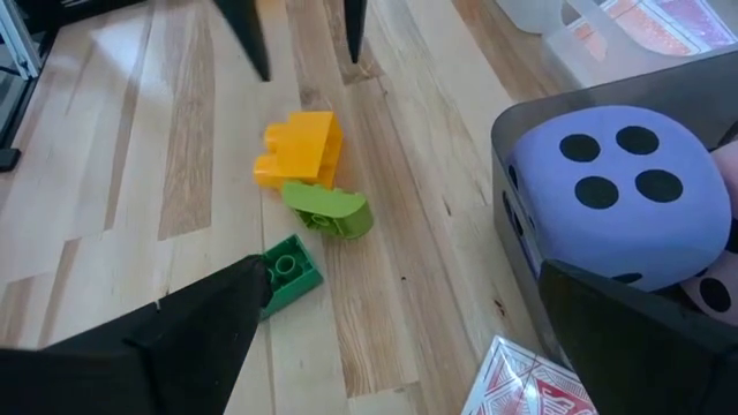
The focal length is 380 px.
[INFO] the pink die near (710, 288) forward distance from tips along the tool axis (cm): 6.5
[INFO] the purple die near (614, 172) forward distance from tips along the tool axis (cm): 6.8
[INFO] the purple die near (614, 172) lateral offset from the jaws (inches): 3.9 right
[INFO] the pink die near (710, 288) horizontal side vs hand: right
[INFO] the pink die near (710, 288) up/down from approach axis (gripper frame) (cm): 4.6 down
